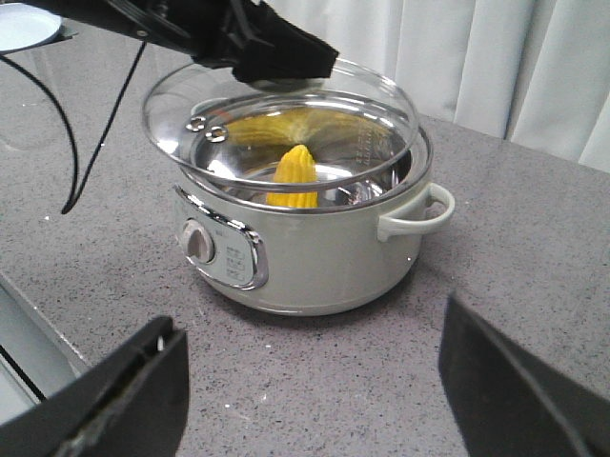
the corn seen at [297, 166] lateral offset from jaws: left 1.0 cm
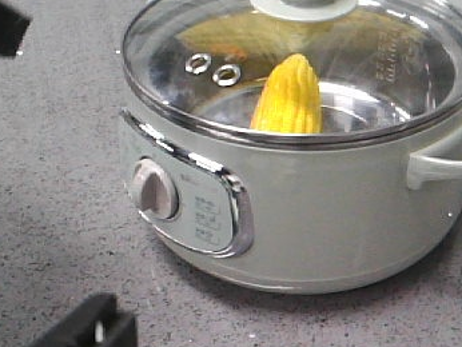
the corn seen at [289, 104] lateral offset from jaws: left 1.2 cm
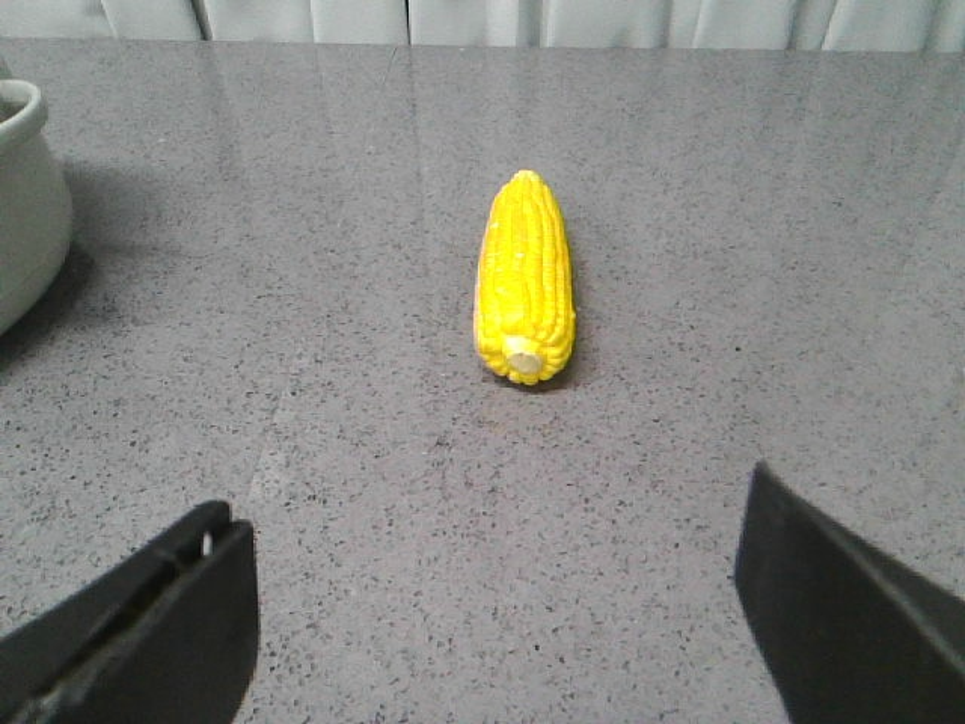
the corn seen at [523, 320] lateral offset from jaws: right 1.7 cm
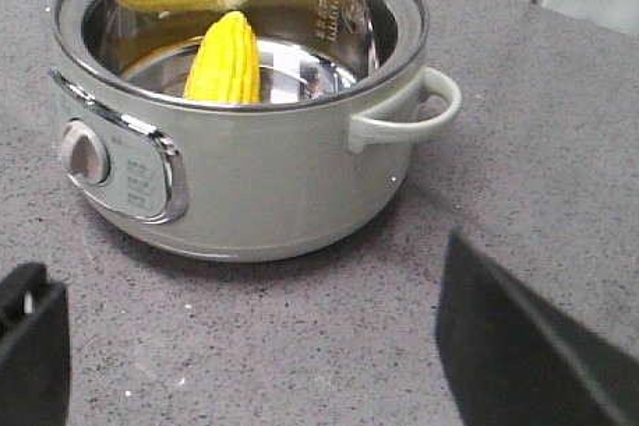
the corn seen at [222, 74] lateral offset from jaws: left 1.4 cm
